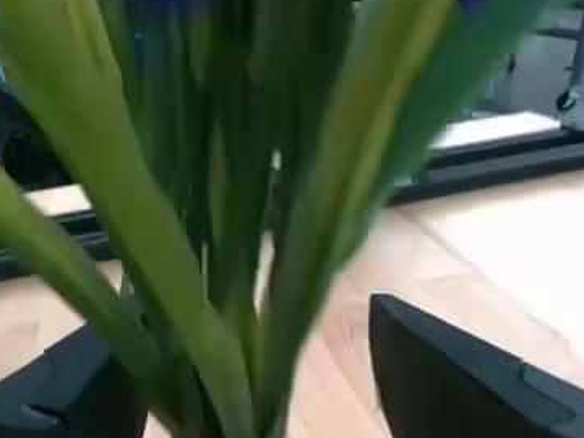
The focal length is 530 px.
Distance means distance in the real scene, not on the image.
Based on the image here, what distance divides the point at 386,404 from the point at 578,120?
0.66 metres

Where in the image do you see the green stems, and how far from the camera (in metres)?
(229, 250), 0.066 metres

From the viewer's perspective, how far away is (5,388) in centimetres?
5.9

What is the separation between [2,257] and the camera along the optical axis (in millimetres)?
414

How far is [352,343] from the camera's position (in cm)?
35.0

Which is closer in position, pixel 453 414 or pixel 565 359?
pixel 453 414

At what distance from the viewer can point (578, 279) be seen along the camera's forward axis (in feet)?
1.36

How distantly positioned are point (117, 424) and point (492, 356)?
0.06 metres

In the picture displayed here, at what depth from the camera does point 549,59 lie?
4.14 metres

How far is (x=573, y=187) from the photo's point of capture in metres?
0.55

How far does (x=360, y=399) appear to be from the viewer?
0.31 meters

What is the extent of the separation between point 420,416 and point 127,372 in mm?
47

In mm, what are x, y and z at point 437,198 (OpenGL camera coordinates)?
(138, 20, -536)

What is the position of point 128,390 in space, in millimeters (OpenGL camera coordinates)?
(-25, -27, -79)

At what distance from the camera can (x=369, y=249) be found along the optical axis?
45.5 cm

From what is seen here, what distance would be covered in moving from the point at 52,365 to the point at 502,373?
60mm

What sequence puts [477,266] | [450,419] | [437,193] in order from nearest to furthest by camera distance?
1. [450,419]
2. [477,266]
3. [437,193]

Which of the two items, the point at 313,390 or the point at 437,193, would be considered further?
the point at 437,193
